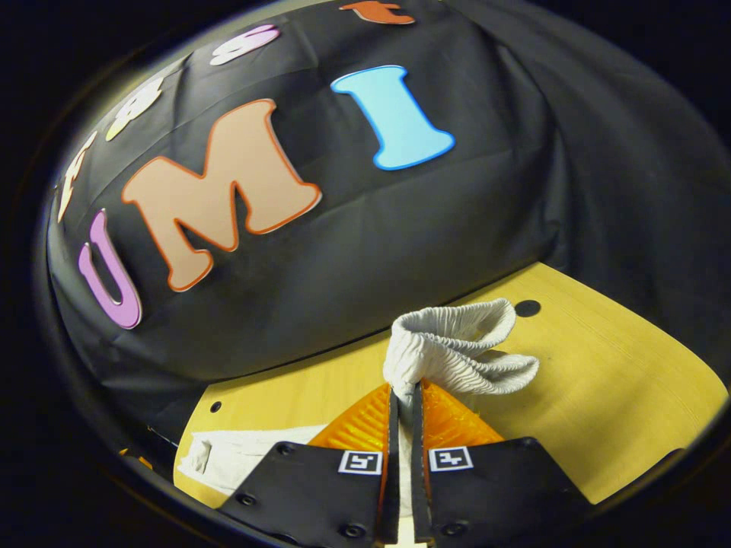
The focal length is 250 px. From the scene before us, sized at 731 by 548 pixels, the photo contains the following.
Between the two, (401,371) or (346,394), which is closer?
(401,371)

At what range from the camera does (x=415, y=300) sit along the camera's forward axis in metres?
0.50

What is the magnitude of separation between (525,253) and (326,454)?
581 millimetres

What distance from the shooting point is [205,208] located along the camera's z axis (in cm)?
39.3

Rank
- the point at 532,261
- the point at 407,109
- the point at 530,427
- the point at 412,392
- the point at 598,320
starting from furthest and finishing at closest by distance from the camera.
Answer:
1. the point at 532,261
2. the point at 407,109
3. the point at 598,320
4. the point at 530,427
5. the point at 412,392

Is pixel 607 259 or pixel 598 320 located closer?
pixel 598 320

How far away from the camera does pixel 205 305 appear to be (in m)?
0.47

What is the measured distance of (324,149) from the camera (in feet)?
1.33

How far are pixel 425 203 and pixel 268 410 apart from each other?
591 mm

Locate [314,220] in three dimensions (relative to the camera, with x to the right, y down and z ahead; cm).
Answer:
(-9.6, -11.3, 44.1)

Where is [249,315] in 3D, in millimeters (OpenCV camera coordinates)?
(-259, 99, 490)

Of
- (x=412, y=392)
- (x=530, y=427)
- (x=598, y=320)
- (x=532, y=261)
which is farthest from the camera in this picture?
(x=532, y=261)

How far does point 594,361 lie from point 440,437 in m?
0.32

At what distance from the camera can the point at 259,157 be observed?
0.39 m

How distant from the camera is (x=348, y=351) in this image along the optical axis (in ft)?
1.73

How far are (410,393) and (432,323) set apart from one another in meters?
0.07

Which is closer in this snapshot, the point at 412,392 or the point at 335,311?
the point at 412,392

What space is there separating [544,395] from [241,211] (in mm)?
602

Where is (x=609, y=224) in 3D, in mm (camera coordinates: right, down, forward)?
(693, -175, 426)

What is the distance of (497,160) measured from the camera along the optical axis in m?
0.41

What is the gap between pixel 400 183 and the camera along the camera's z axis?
0.43 metres

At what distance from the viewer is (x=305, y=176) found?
0.41 m

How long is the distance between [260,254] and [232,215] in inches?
4.16
